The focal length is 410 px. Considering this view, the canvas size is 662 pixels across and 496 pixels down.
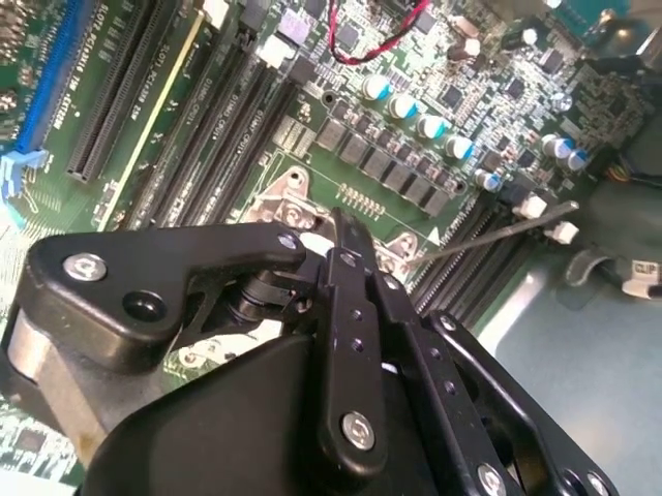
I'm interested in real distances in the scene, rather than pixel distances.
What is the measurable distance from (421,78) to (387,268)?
3.01 inches

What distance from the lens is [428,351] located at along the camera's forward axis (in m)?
0.092

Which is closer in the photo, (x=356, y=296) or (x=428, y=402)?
(x=428, y=402)

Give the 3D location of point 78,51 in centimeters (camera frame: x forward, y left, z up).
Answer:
(13.4, 8.3, 6.5)

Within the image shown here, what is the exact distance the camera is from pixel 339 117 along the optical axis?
15.4 cm

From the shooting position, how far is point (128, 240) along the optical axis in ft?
0.254

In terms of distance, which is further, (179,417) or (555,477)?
(555,477)

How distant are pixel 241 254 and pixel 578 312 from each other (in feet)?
0.484

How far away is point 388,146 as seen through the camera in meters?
0.161

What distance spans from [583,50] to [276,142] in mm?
125

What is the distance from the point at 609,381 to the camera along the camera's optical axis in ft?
0.482

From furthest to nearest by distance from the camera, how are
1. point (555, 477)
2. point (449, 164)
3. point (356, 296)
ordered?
point (449, 164)
point (356, 296)
point (555, 477)

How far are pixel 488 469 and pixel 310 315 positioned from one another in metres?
0.052

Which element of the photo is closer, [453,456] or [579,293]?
[453,456]

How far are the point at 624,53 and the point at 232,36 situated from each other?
0.137 meters

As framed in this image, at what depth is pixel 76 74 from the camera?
0.136 metres

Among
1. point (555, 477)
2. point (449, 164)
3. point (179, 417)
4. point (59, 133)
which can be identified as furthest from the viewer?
point (449, 164)

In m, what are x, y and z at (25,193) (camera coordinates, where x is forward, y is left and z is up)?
(0.148, 0.111, 0.020)

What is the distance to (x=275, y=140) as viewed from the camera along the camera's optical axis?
0.504ft

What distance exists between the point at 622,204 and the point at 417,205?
0.086 m

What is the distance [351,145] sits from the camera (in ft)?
0.499

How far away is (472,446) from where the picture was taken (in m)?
0.071

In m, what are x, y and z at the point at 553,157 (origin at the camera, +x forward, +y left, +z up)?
(0.174, -0.096, 0.039)
